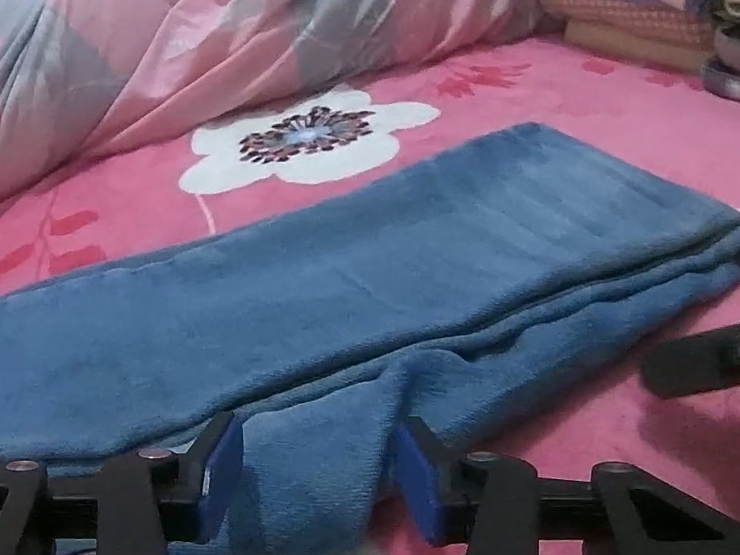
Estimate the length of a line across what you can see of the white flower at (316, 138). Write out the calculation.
True size ~ 23.7 cm
Endpoints: (180, 180), (429, 105)
Apparent size = sqrt((429 - 180)**2 + (180 - 105)**2) = 260 px
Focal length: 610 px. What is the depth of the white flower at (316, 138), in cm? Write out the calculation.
Distance from the camera = focal length * true size / apparent size = 610 * 23.7 / 260 = 55.6 cm
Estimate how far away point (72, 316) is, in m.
0.270
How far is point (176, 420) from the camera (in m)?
0.200
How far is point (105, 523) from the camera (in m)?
0.080
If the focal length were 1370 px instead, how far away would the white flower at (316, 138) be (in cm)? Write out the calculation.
Distance from the camera = focal length * true size / apparent size = 1370 * 23.7 / 260 = 124.9 cm
